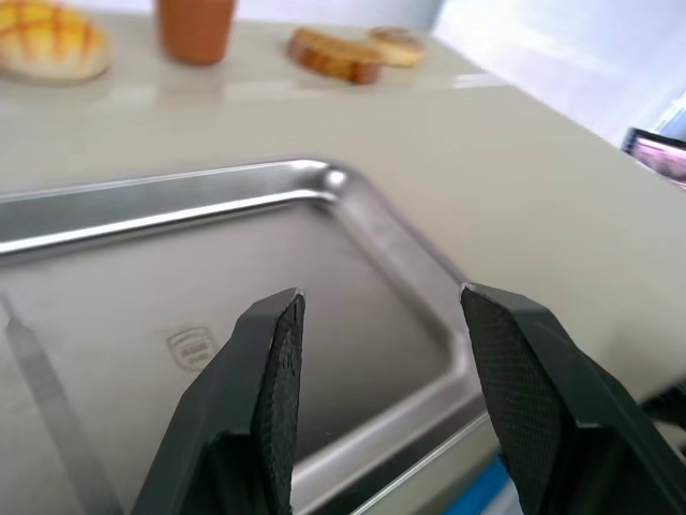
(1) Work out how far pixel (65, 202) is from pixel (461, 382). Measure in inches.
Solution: Measured in 3D, the distance from pixel (65, 202) to pixel (461, 382) is 8.9 in.
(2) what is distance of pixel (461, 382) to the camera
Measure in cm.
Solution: The z-distance from the camera to pixel (461, 382) is 21.8 cm.
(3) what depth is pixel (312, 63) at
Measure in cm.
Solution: Measured from the camera, pixel (312, 63) is 52.7 cm away.
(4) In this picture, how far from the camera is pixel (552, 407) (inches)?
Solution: In camera coordinates, pixel (552, 407) has a depth of 2.4 in.
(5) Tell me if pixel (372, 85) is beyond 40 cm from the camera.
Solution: yes
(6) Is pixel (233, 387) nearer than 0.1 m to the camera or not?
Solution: yes
